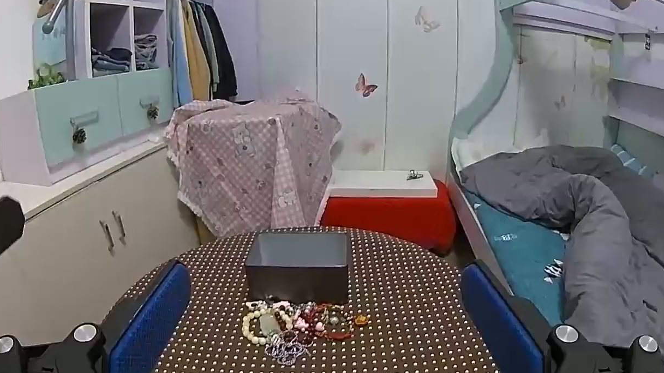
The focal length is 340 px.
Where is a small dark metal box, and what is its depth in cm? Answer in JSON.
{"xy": [299, 268], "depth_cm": 43.2}
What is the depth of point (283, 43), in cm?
180.5
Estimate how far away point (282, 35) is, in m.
1.79
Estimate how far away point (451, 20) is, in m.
1.63
